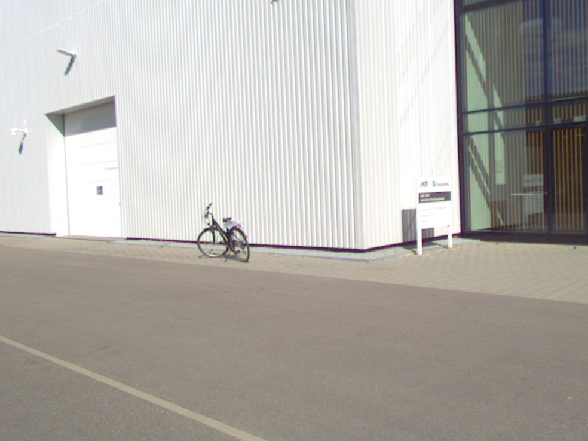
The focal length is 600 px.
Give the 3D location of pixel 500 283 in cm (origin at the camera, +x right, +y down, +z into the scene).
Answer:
(289, 85, 829)

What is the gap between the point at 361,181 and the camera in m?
11.6

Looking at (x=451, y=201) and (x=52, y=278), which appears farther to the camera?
(x=451, y=201)

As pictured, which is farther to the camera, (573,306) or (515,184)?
(515,184)

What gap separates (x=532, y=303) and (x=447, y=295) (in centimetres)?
108

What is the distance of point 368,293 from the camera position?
26.8 feet

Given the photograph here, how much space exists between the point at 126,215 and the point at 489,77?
11038 millimetres

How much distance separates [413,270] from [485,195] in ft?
21.3

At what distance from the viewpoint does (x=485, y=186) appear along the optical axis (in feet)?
50.3

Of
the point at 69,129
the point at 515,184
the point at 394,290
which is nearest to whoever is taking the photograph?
the point at 394,290

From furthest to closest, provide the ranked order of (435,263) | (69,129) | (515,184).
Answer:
(69,129) > (515,184) > (435,263)

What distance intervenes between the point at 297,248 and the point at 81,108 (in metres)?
11.4

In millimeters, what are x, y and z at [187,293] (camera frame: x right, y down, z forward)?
(-1591, 1063, 9071)

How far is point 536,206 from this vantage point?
15683 mm

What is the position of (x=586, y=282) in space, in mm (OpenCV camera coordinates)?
(3967, 820, 8023)

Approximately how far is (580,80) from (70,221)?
17.6 meters

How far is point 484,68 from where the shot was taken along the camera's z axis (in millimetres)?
15354

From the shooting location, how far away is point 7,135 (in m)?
24.2

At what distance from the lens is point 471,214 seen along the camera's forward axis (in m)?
14.7

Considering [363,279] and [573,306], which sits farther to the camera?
[363,279]

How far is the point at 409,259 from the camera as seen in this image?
37.3 ft

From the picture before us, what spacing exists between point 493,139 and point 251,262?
25.3ft

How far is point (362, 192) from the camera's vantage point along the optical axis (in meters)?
11.7
